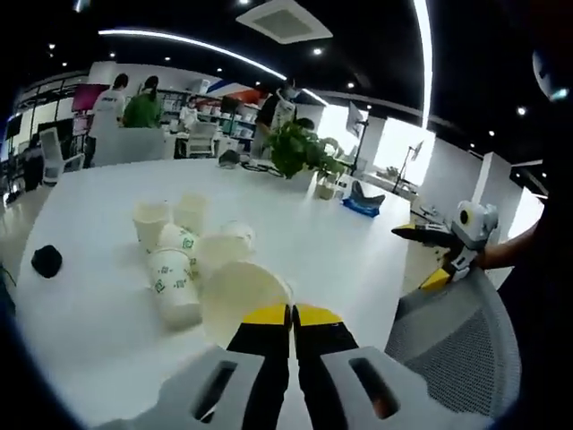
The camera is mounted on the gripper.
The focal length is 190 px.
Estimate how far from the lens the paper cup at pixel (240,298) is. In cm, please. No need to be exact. 12
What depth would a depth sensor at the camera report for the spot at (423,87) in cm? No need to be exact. 258
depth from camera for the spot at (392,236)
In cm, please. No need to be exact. 64
